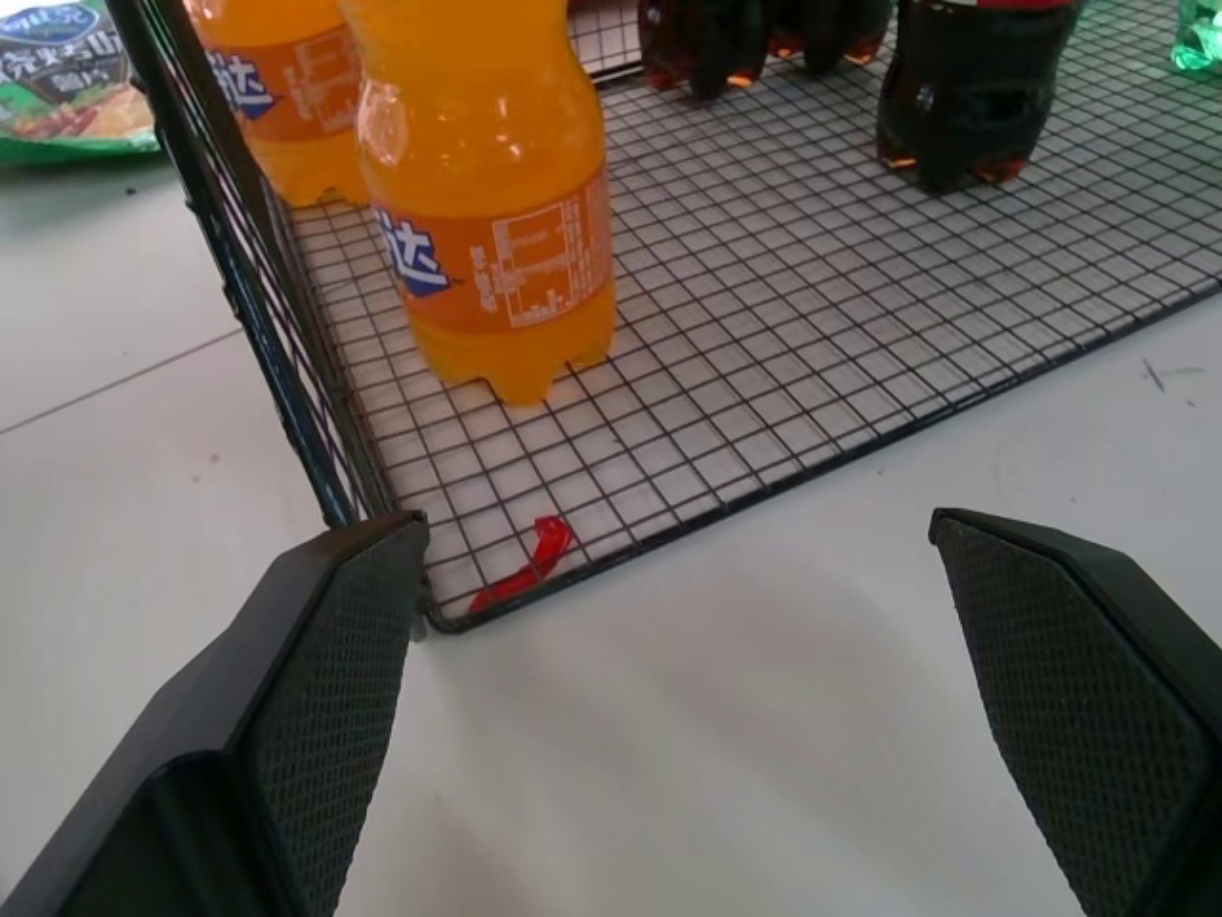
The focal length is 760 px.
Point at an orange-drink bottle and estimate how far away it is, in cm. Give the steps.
Position in the image: (489, 182)
Opposite edges: (377, 210), (606, 183)
Size in pixels = sqrt((606 - 377)^2 + (210 - 183)^2) = 231 px
True size ≈ 5.7 cm
Depth = focal length * true size / size in pixels = 760 * 5.7 / 231 = 18.8 cm
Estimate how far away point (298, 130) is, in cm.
27.7
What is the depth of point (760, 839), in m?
0.141
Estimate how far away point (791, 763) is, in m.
0.150
